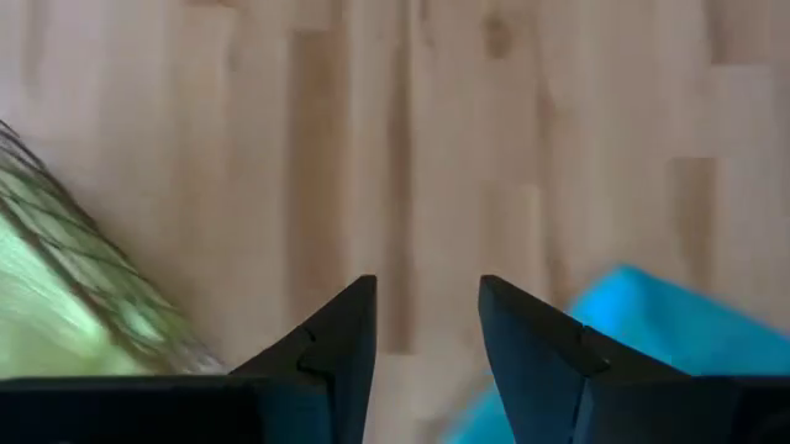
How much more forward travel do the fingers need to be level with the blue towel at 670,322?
12.9 cm
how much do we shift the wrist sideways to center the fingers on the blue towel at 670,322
right: 17.1 cm
